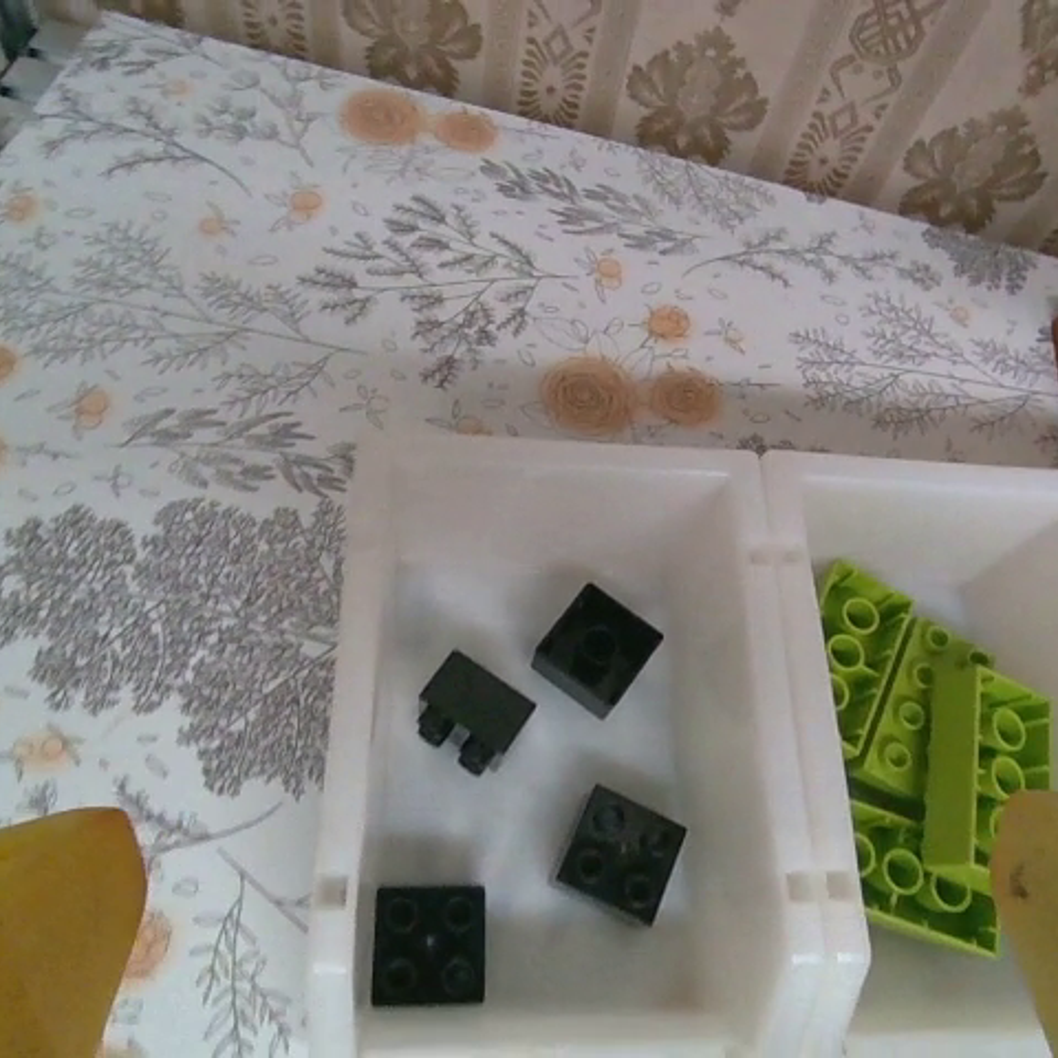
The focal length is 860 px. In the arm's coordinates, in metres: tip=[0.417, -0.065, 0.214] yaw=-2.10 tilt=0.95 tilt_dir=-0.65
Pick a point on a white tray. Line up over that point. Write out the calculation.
White tray: pixel (783, 664)
Where the gripper would land: (465, 933)
Error right in the picture ≈ 0.081 m
Error up in the picture ≈ 0.064 m
Picture right, in the arm's axes = (cos(yaw), sin(yaw)) = (cos(-2.10), sin(-2.10)) = (-0.505, -0.863)
Picture up, in the arm's axes = (-sin(yaw), cos(yaw)) = (0.863, -0.505)
Move = error right × picture right + error up × picture up = 0.081 × (-0.505, -0.863) + 0.064 × (0.863, -0.505) = (0.014, -0.102) m
Goal = tip + move = (0.417, -0.065) + (0.014, -0.102) = (0.431, -0.167) m
Length of the move = √(0.014² + (-0.102)²) = 0.103 m
Lined up already (within 0.02 m)? 0.103 ≥ 0.02, so no
